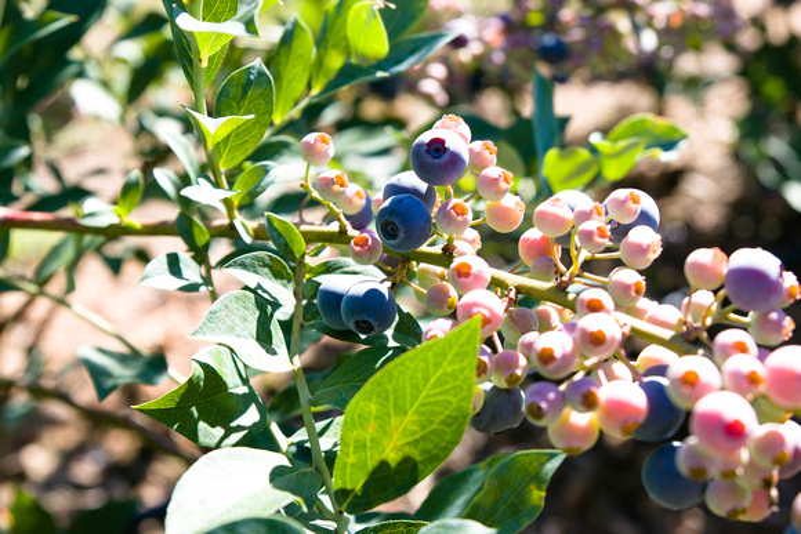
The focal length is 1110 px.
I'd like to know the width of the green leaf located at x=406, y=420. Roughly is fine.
1 inch

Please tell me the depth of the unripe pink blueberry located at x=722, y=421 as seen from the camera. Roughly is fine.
9 inches

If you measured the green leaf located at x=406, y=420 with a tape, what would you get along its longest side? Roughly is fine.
2 inches

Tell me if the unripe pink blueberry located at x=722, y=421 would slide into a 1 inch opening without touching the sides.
yes

